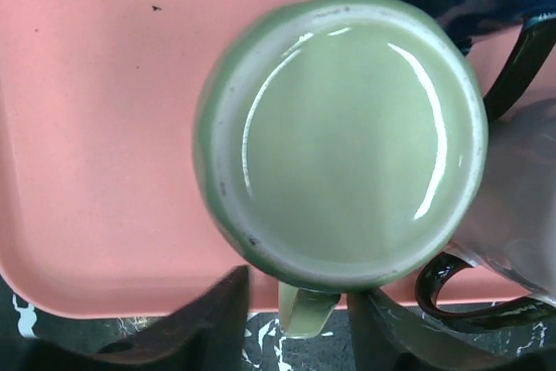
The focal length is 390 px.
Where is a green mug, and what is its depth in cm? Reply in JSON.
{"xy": [339, 132], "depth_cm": 9.7}
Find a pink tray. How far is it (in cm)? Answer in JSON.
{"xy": [96, 67], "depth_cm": 16.2}
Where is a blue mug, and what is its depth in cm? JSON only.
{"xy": [471, 11], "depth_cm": 12.2}
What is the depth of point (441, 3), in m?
0.125
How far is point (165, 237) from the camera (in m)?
0.185
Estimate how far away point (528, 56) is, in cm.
12.6
